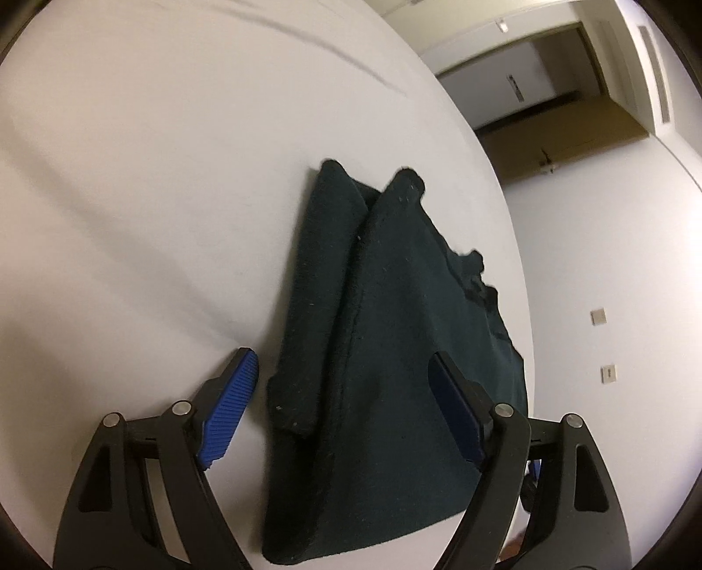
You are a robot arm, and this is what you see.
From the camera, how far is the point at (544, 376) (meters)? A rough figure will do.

1.22

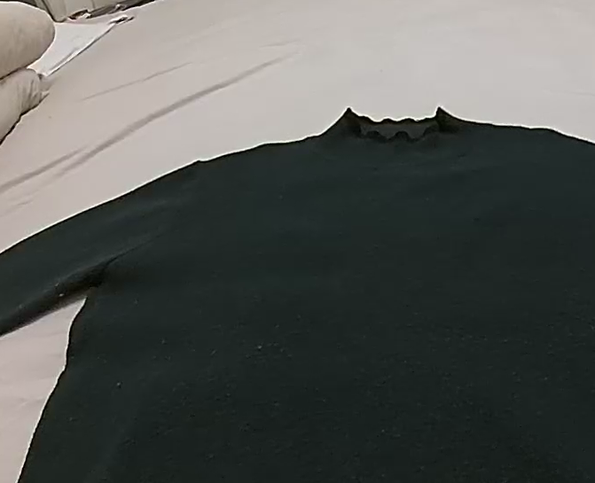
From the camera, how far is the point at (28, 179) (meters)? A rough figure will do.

0.70

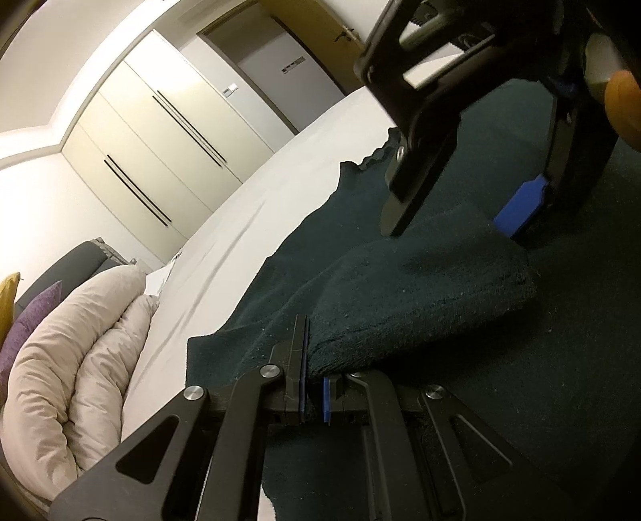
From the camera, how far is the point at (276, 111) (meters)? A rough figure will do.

2.59

